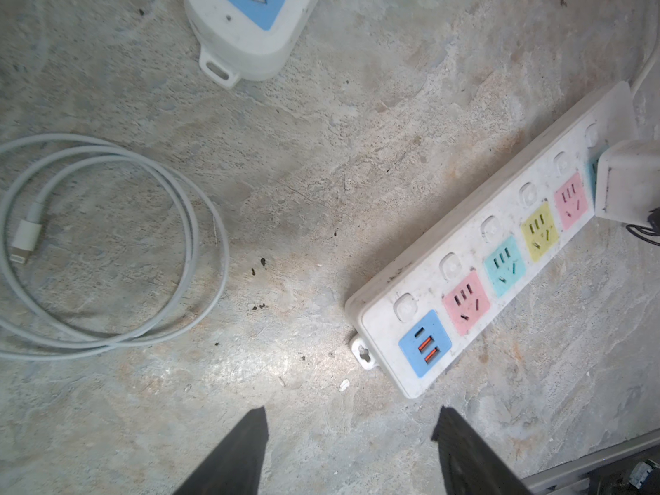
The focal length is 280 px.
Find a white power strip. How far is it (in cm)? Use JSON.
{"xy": [425, 306], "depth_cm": 18.2}
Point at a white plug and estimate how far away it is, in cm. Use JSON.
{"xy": [29, 229], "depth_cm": 12.4}
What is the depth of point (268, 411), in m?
0.18
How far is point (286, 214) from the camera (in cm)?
17.2
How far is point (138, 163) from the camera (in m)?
0.14
